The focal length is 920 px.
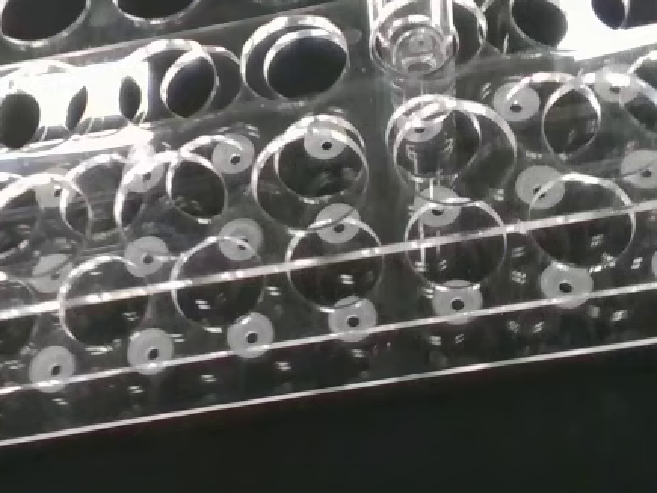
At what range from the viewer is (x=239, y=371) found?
0.706ft

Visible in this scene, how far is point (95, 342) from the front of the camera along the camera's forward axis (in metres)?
0.222

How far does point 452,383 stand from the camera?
21.0cm

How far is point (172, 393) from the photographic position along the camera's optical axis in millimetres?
215

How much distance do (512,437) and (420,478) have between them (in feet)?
0.072

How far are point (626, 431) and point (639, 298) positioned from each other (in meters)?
0.030

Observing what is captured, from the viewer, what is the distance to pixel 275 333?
21.8cm

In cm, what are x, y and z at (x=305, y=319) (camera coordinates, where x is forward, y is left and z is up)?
(21.8, 0.5, -1.7)

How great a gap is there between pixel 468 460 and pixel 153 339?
0.255 ft

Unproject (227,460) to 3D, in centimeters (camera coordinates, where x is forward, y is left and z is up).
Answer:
(20.8, 2.3, -4.8)

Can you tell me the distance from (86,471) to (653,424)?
125mm

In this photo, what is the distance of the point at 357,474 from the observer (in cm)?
20.5

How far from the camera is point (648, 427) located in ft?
0.664

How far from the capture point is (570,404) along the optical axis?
8.11 inches

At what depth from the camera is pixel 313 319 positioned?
0.716ft

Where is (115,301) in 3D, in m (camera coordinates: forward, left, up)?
(0.224, 0.052, -0.014)

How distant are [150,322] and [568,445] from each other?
99 millimetres

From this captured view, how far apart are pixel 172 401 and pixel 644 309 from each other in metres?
0.109
